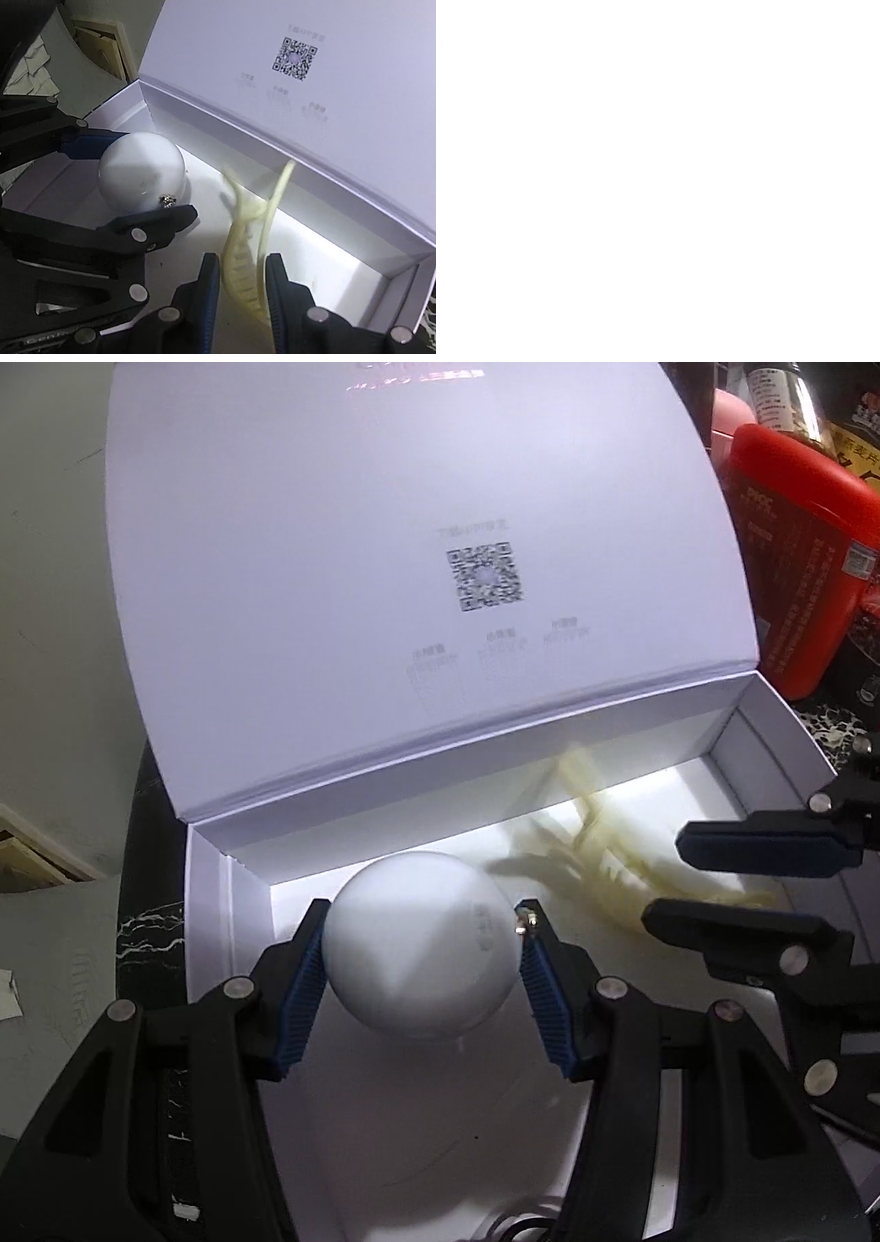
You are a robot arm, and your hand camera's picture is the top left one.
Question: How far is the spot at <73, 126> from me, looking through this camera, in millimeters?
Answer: 136

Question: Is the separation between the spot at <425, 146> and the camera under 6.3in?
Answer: yes

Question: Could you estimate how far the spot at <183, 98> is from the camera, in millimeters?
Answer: 169

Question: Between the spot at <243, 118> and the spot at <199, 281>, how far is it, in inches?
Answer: 3.5

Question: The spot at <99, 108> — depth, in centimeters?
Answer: 17.7

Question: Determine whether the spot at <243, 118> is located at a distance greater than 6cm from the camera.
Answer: yes

